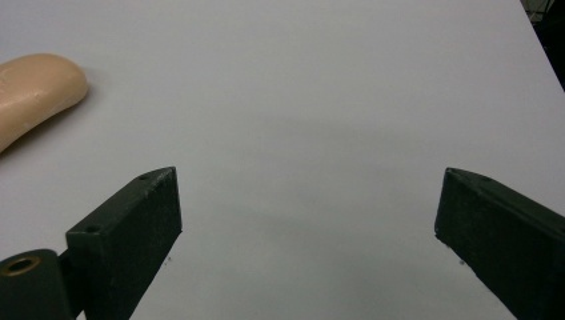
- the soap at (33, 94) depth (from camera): 16 cm
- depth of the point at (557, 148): 16 cm
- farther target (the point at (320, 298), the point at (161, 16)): the point at (161, 16)
